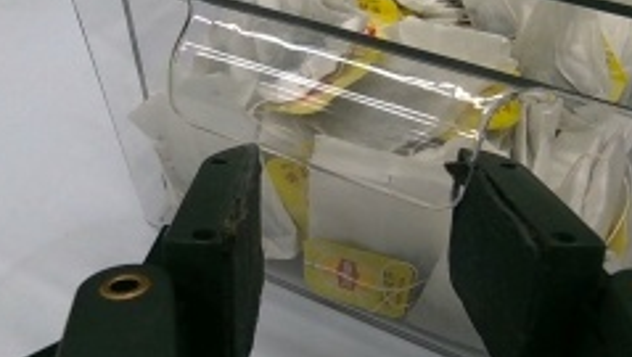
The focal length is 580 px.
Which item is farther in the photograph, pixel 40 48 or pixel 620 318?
pixel 40 48

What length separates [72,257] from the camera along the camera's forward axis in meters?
0.20

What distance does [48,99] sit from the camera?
258mm

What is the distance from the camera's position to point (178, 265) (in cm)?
7.2

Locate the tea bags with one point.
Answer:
(353, 255)

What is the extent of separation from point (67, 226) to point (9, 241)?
20 millimetres

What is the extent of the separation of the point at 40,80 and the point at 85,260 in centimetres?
11.3

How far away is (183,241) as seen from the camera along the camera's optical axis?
72 mm

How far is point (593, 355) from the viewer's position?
0.228 ft

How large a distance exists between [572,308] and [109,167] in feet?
0.64

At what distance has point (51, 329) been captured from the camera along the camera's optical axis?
0.589 ft

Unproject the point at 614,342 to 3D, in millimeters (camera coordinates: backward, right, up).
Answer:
(-64, 33, -18)

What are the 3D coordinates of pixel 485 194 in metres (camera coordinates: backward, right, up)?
(-0.086, 0.025, -0.002)

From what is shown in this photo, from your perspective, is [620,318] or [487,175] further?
[487,175]

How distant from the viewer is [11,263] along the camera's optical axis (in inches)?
7.73

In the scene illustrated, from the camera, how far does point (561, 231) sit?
72 mm

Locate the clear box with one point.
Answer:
[440,109]
